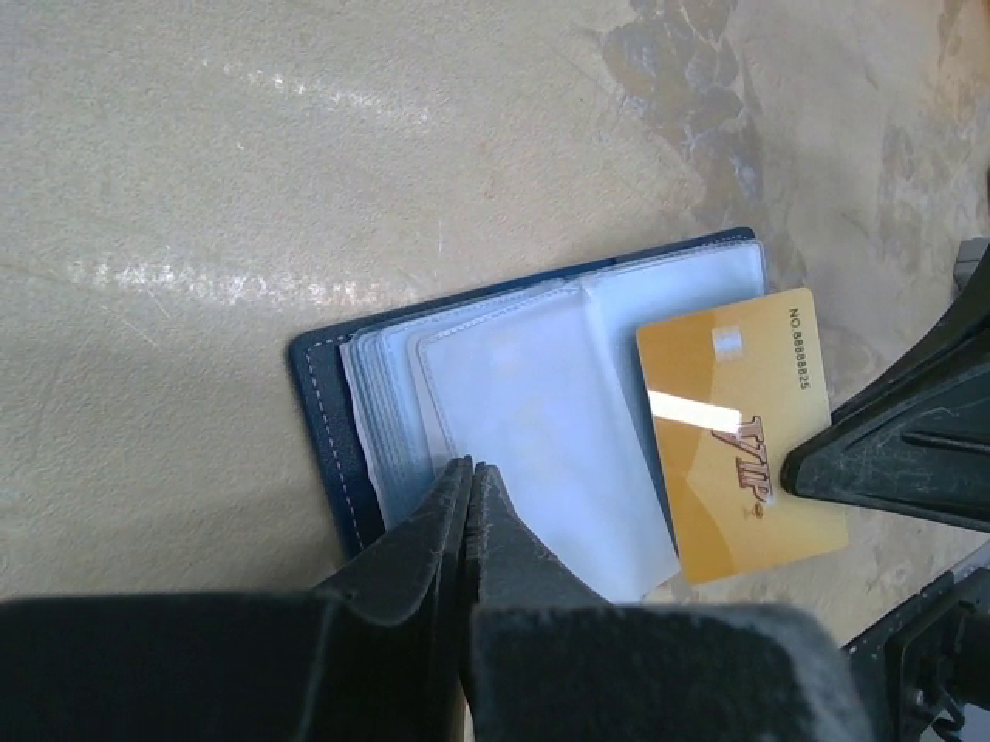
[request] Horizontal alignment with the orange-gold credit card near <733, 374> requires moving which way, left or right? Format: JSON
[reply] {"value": "right"}
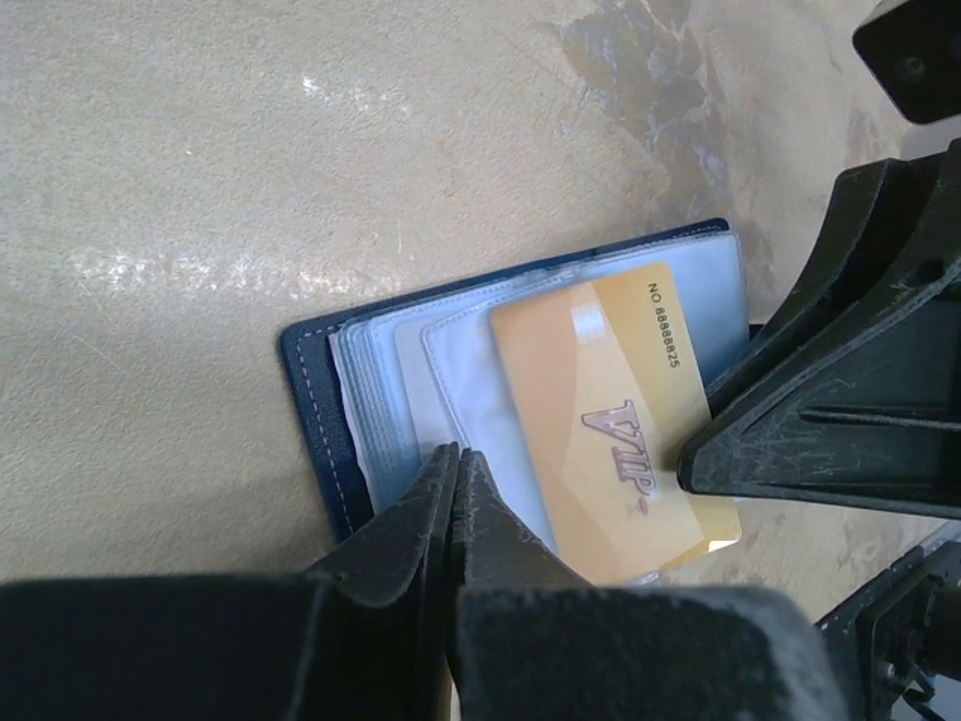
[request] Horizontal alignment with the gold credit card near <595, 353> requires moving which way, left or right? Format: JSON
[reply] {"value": "right"}
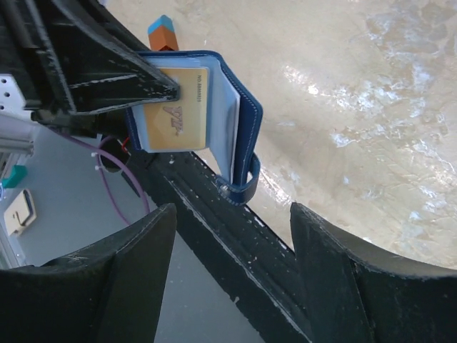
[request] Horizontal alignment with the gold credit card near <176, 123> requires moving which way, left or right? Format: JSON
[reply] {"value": "left"}
